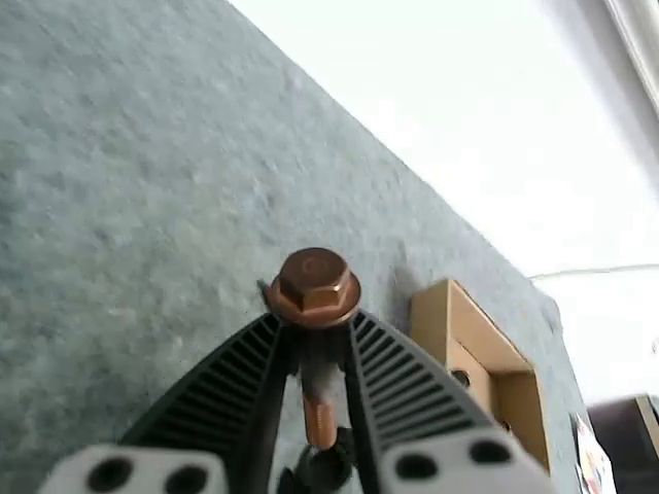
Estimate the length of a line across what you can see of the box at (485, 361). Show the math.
Actual size ~ 15.9 cm
Edges: (417, 293), (542, 418)
Size in pixels = sqrt((542 - 417)**2 + (418 - 293)**2) = 177 px
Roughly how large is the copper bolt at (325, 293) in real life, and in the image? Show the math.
Actual size ~ 2.0 cm
Edges: (280, 271), (357, 309)
Size in pixels = sqrt((357 - 280)**2 + (309 - 271)**2) = 86 px
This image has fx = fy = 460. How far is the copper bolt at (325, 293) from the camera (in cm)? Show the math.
Depth = focal length * actual size / size in pixels = 460 * 2.0 / 86 = 10.7 cm
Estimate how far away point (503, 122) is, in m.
0.50
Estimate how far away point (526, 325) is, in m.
0.63
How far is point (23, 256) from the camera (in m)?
0.19
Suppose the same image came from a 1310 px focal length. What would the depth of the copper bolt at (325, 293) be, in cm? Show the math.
Depth = focal length * actual size / size in pixels = 1310 * 2.0 / 86 = 30.5 cm
